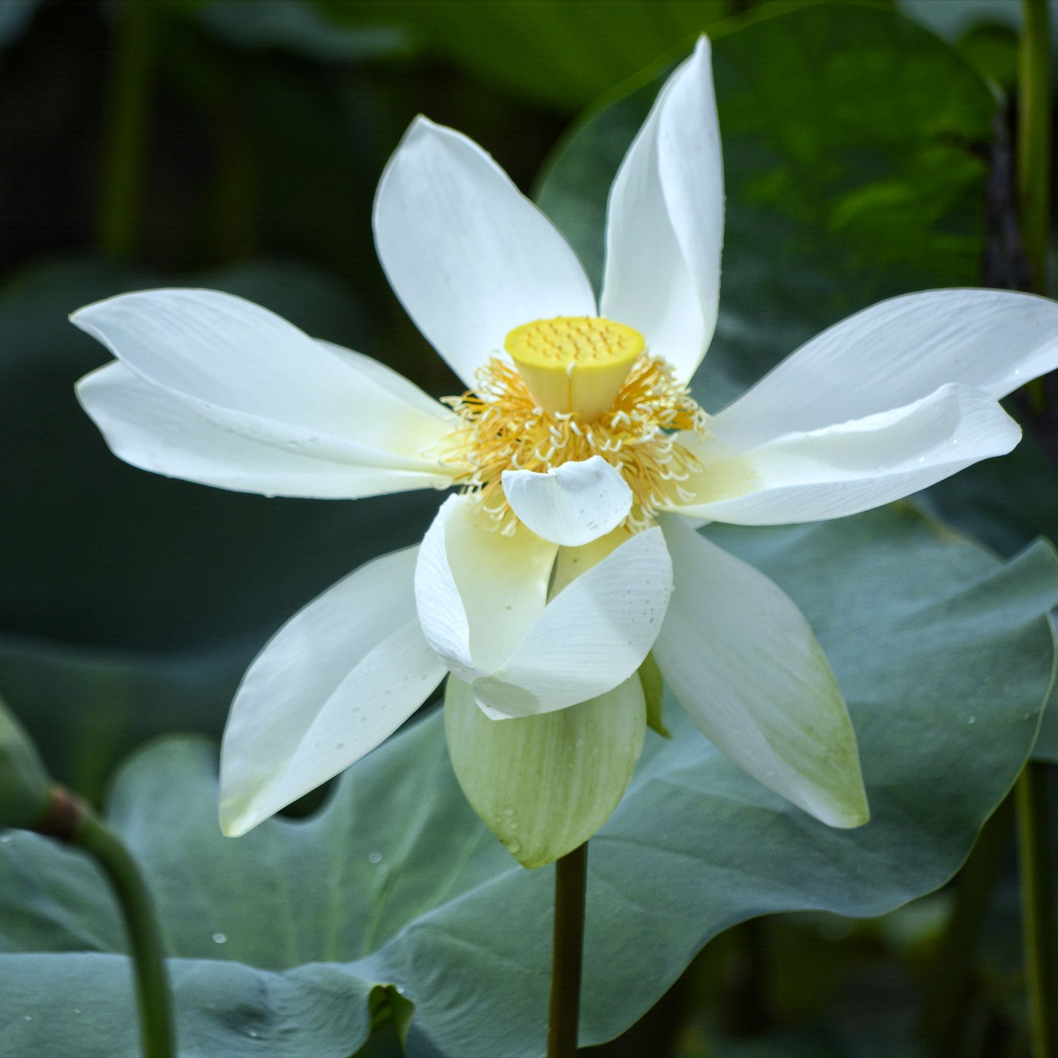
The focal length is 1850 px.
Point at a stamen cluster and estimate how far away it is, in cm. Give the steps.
Pixel: (573, 440)
Edge pixels: (443, 443), (706, 434)
Size in the image = √((706 - 443)² + (443 - 434)²) = 263 px
Physical size ≈ 5.5 cm
Distance = focal length · physical size / size in the image = 1850 · 5.5 / 263 = 38.7 cm
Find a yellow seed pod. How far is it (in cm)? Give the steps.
Pixel: (574, 362)
Edge pixels: (508, 354), (631, 365)
Size in the image = √((631 - 508)² + (365 - 354)²) = 123 px
Physical size ≈ 2.5 cm
Distance = focal length · physical size / size in the image = 1850 · 2.5 / 123 = 37.6 cm
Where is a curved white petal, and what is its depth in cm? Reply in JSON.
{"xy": [904, 361], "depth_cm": 37.0}
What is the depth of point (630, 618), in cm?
33.0
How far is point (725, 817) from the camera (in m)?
0.408
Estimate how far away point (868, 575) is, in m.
0.450
